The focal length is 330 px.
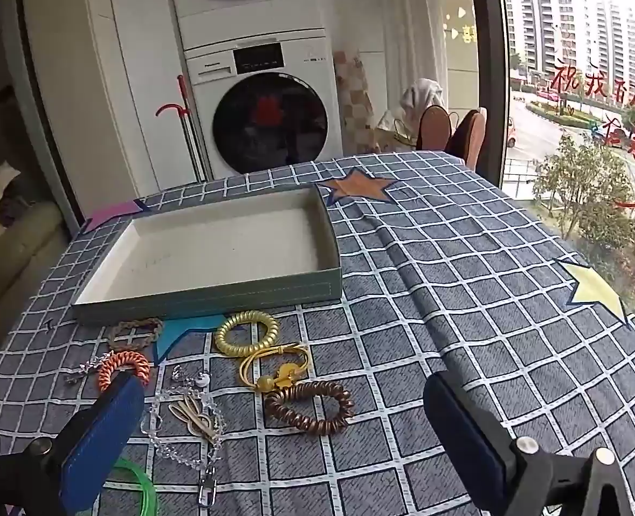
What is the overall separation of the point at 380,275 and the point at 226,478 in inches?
7.66

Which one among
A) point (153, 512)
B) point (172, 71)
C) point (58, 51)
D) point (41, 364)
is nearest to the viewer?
point (153, 512)

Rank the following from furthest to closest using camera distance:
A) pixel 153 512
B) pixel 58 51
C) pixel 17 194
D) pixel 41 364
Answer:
pixel 17 194 > pixel 58 51 > pixel 41 364 > pixel 153 512

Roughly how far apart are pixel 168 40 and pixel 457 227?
4.291 ft

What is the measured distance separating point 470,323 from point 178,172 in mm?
1419

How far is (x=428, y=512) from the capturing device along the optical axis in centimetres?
13.1

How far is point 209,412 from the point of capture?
190 millimetres

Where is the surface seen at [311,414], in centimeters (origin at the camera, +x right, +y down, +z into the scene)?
(-0.2, 9.6, 18.8)

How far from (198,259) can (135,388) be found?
24.0 centimetres

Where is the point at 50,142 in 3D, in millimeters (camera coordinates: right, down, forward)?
(-937, -442, 850)

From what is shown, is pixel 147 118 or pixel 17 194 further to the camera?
pixel 147 118

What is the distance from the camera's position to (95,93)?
83.1 centimetres

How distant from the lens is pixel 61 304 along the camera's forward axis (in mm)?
288

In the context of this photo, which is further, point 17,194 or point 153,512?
point 17,194

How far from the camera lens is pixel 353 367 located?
0.211 metres

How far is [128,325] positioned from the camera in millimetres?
255

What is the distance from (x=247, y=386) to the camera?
0.672ft

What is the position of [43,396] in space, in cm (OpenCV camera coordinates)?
(-23.7, 11.8, 19.6)

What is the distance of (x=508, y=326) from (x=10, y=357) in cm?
48.4

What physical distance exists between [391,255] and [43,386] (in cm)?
34.2

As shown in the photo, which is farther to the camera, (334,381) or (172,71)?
(172,71)

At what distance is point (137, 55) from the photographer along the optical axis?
1.017 meters

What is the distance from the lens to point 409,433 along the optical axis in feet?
0.558
